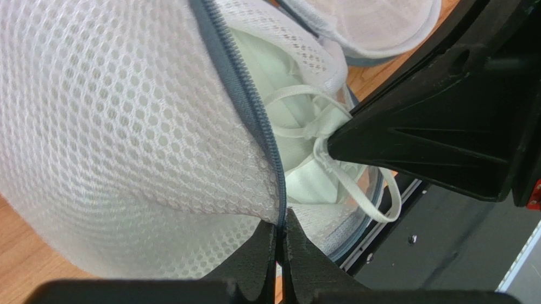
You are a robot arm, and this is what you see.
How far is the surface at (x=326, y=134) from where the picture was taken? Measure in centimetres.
About 17.2 centimetres.
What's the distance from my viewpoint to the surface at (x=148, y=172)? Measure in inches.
Roughly 5.3 inches.
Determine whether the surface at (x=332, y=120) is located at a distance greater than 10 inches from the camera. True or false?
False.
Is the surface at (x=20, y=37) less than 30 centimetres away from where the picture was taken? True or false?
True.
